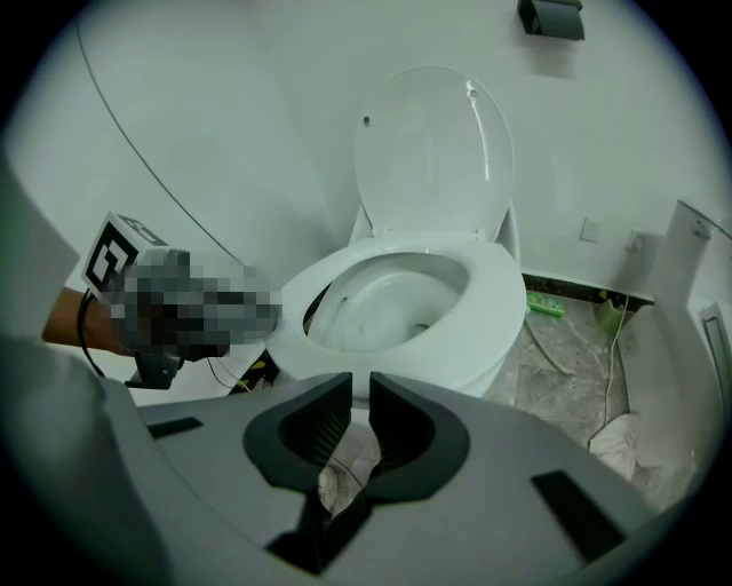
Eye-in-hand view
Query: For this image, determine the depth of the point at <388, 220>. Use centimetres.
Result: 44.7 centimetres
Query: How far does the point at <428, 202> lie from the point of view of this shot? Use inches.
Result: 14.7 inches
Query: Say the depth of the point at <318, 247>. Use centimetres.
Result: 96.6 centimetres
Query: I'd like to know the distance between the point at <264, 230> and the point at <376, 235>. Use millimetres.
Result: 551 millimetres
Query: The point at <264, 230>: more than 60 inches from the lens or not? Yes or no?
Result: no
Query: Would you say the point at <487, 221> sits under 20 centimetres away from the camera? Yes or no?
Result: no
